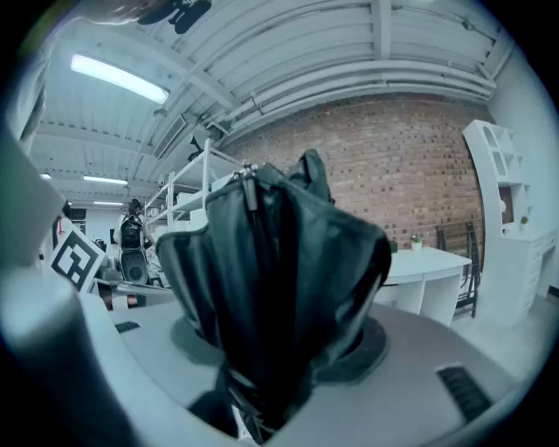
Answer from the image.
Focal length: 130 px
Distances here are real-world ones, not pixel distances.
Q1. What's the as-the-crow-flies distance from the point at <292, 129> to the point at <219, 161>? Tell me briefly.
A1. roughly 0.99m

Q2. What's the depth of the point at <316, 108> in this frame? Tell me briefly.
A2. It's about 1.34m away.

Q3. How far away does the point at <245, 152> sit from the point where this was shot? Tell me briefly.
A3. It's roughly 1.77m from the lens.

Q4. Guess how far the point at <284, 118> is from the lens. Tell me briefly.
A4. The camera is 1.52m from the point at <284, 118>.

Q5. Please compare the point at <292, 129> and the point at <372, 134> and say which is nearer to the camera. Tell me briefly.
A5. The point at <372, 134> is closer.

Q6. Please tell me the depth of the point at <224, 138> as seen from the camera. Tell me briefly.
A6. Close to 1.76m.

